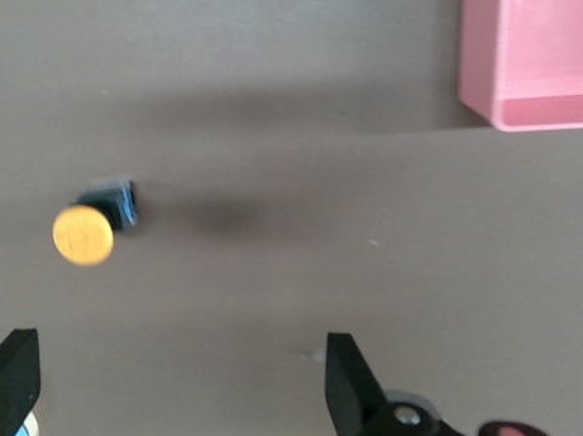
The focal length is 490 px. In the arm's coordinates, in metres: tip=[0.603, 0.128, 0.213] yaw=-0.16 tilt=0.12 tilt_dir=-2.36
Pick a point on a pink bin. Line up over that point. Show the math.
Pink bin: pixel (540, 25)
Going straight down, the gripper lands at: (223, 183)
Gap right in the picture ≈ 0.221 m
Gap up in the picture ≈ 0.116 m
Picture right, in the arm's axes = (cos(yaw), sin(yaw)) = (cos(-0.16), sin(-0.16)) = (0.987, -0.159)
Picture up, in the arm's axes = (-sin(yaw), cos(yaw)) = (0.159, 0.987)
Move = gap right × picture right + gap up × picture up = 0.221 × (0.987, -0.159) + 0.116 × (0.159, 0.987) = (0.237, 0.079) m
Target = tip + move = (0.603, 0.128) + (0.237, 0.079) = (0.840, 0.207) m
Distance to move = √(0.237² + 0.079²) = 0.250 m
Lined up before the move (within 0.02 m)? 0.250 ≥ 0.02, so no
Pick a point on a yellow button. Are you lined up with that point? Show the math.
Yellow button: pixel (82, 231)
Going straight down, the gripper lands at: (223, 183)
Gap right in the picture ≈ -0.085 m
Gap up in the picture ≈ -0.013 m
Picture right, in the arm's axes = (cos(yaw), sin(yaw)) = (cos(-0.16), sin(-0.16)) = (0.987, -0.159)
Picture up, in the arm's axes = (-sin(yaw), cos(yaw)) = (0.159, 0.987)
Move = gap right × picture right + gap up × picture up = -0.085 × (0.987, -0.159) + (-0.013) × (0.159, 0.987) = (-0.086, 0.001) m
Target = tip + move = (0.603, 0.128) + (-0.086, 0.001) = (0.517, 0.129) m
Distance to move = √((-0.086)² + 0.001²) = 0.086 m
Lined up (within 0.02 m)? 0.086 ≥ 0.02, so no
